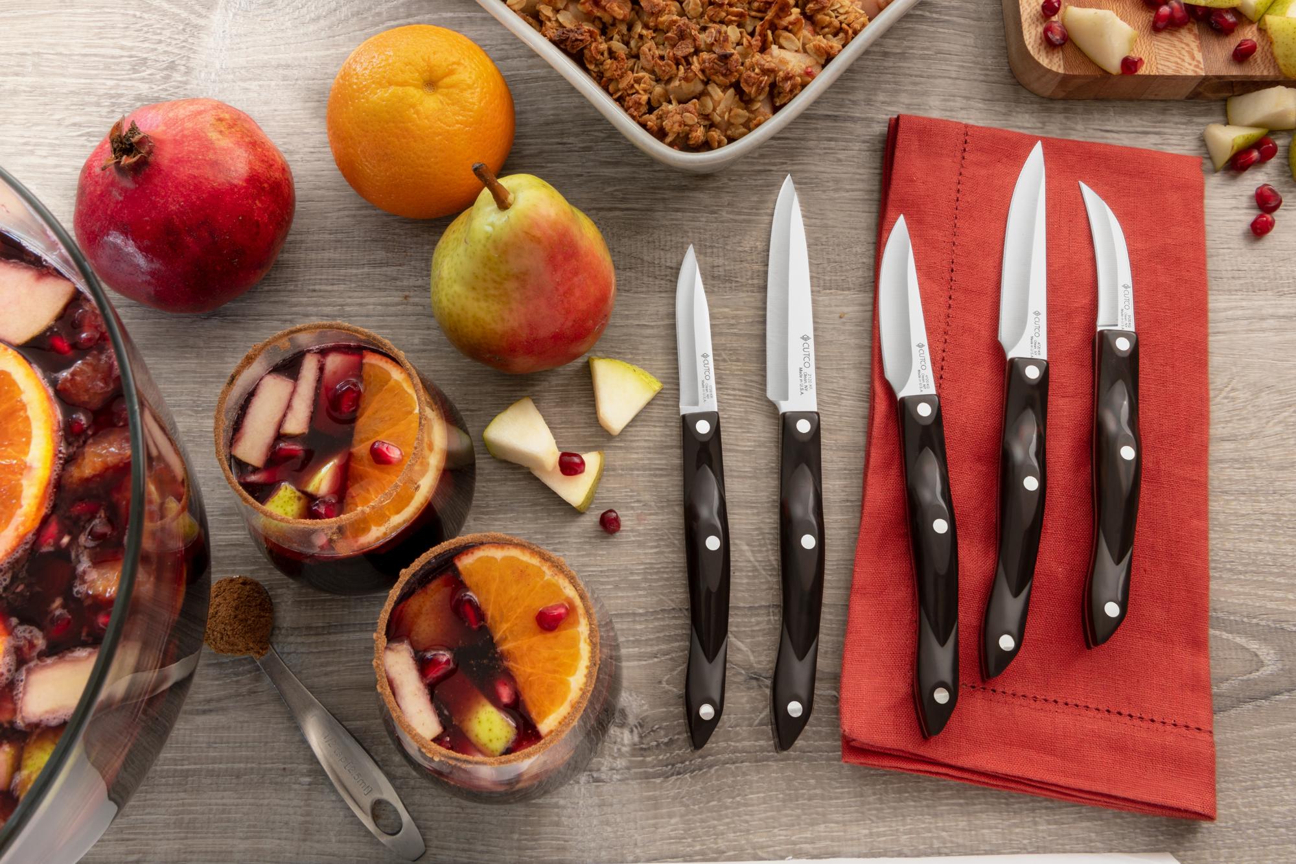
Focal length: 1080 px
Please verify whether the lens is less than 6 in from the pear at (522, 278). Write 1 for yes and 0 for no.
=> 0
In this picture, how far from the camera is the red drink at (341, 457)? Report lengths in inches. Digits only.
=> 14.2
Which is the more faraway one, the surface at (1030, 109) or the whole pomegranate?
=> surface at (1030, 109)
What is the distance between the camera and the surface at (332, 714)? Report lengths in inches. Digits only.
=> 16.0
